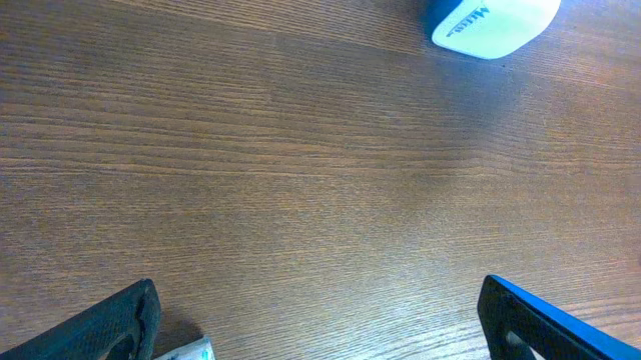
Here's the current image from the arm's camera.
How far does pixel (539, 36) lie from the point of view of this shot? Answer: Around 34.7 centimeters.
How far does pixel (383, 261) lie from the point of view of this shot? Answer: Around 25.3 centimeters.
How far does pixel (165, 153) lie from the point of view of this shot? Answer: Around 20.2 centimeters.
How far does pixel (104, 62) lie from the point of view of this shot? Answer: Around 19.4 centimeters.
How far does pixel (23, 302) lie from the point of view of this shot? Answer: Around 17.0 centimeters.
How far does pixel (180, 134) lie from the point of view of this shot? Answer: Around 20.6 centimeters.
